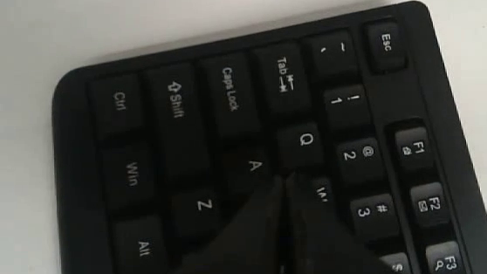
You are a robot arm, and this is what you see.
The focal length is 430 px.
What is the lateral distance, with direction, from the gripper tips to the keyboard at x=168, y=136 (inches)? 1.5 in to the left
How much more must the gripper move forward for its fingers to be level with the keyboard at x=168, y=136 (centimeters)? 3.2 cm
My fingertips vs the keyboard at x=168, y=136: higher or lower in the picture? lower
